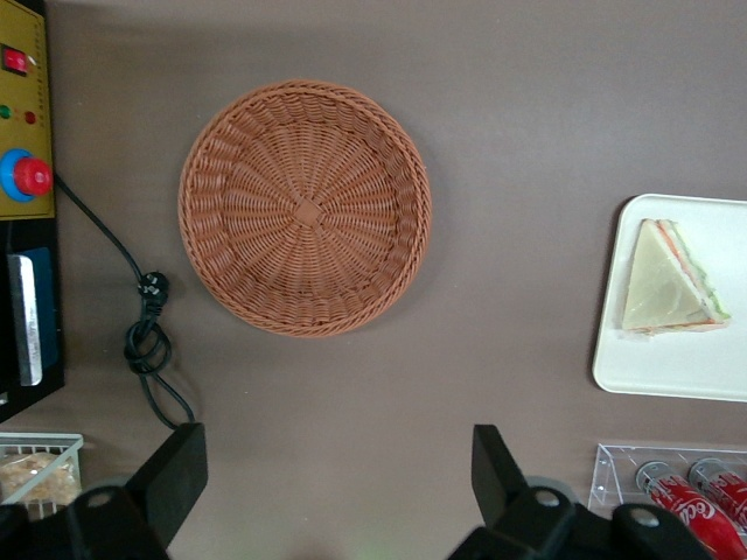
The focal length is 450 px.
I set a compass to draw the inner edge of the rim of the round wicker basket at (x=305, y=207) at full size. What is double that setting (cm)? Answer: 27.4 centimetres
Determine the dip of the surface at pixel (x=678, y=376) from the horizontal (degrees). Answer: 2°
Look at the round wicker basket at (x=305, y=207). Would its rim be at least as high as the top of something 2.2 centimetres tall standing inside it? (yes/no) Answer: yes
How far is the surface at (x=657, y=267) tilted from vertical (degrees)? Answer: 89°
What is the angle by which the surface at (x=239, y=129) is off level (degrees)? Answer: 57°
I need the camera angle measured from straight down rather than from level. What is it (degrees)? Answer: 10°
